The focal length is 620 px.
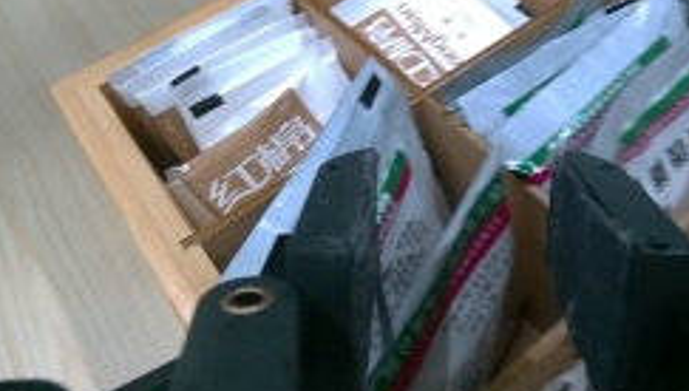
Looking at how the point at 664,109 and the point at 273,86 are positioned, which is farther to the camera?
the point at 273,86

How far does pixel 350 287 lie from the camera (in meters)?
0.07

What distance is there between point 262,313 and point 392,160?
0.271 feet

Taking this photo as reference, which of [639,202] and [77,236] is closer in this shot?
[639,202]

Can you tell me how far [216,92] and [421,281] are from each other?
9.9 cm

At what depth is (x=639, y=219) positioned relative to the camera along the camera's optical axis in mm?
71

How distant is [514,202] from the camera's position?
144 millimetres

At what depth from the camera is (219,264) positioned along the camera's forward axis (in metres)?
0.15

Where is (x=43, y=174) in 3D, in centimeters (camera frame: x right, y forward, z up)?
(-12.7, 27.6, 1.0)

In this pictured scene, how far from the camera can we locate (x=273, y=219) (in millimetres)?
117

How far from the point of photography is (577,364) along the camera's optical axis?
0.12 m

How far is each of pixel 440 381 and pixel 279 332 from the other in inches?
2.94

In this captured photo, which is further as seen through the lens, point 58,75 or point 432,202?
point 58,75

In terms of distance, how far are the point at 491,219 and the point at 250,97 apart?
0.09 m

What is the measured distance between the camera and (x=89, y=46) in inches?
12.69

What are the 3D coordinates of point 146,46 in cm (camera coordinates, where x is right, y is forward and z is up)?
(-6.0, 19.5, 4.6)

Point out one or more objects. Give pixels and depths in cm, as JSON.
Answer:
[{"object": "green-striped sachet", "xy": [449, 298], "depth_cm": 13.1}]

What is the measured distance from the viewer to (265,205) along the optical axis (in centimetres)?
15.3
